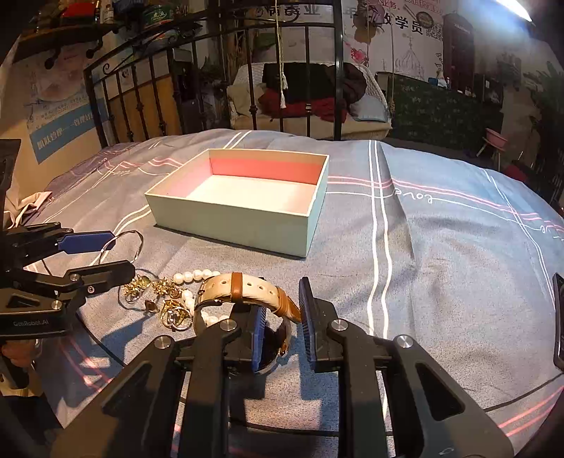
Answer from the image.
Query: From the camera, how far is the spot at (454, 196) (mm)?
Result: 262
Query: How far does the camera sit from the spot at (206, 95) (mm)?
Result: 1881
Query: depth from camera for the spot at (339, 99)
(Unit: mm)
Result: 737
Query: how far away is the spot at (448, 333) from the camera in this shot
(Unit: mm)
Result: 118
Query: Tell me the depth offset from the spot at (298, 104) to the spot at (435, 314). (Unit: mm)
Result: -1088
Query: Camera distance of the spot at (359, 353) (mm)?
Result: 62
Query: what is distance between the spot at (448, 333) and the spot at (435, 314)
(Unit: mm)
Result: 22
